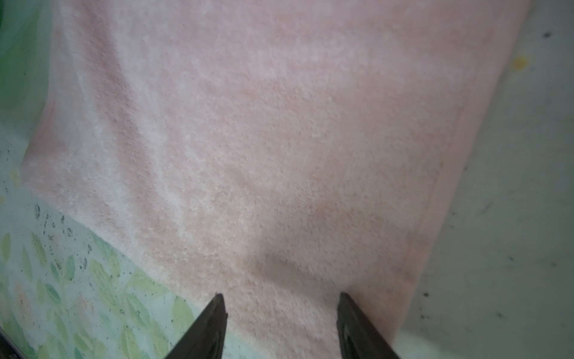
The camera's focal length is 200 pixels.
Input: image from the wrist: is it up or down to get on the pink towel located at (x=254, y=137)
Output: up
Input: How far is the pink towel laterally from where the fingertips are, in millimeters? Just the number. Count right as positive.
Output: -13
